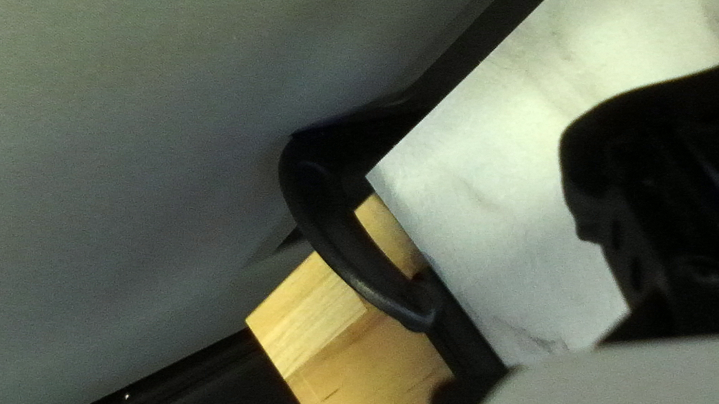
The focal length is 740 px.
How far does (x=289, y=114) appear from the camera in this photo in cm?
34.9

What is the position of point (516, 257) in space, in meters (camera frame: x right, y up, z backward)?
(0.076, -0.027, -0.359)

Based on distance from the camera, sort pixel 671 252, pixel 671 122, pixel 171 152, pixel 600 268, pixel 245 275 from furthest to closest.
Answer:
pixel 245 275, pixel 600 268, pixel 171 152, pixel 671 122, pixel 671 252

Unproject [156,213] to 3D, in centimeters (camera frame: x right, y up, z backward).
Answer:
(-9.5, -0.5, -35.3)

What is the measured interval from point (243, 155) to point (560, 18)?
0.516ft

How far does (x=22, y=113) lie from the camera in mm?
224

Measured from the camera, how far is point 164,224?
0.371 m

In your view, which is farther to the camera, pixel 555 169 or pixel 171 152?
pixel 555 169

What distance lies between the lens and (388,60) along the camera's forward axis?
14.04 inches

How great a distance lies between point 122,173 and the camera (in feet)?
0.972

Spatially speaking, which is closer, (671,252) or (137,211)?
(671,252)

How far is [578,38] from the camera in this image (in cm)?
31.5

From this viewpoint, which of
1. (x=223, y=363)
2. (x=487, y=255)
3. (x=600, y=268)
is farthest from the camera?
(x=223, y=363)

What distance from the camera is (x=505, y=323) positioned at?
0.372 metres

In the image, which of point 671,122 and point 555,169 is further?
point 555,169

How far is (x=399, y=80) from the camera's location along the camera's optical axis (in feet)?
1.267

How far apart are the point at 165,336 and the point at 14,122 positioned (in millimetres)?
379

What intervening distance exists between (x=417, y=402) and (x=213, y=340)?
1.051 feet

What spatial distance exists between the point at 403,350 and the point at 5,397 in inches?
9.65

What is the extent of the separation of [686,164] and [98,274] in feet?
1.034

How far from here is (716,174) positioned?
0.128 meters

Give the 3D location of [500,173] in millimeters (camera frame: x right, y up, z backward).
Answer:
(67, 13, -353)

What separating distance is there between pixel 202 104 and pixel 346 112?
12.2cm
